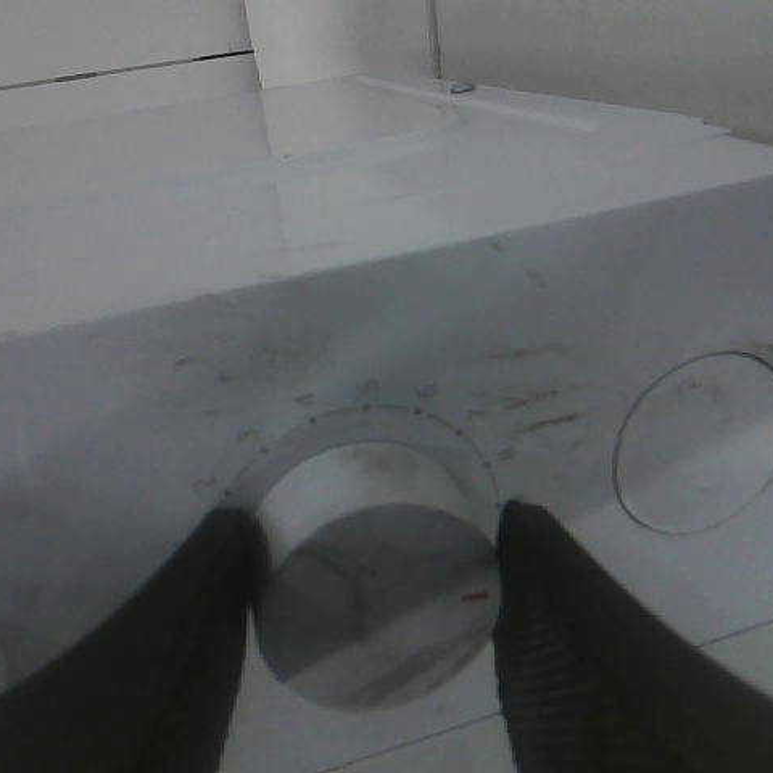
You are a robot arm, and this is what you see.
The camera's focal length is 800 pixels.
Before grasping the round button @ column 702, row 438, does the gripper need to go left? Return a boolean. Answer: false
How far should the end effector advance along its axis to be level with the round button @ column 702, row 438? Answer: about 25 mm
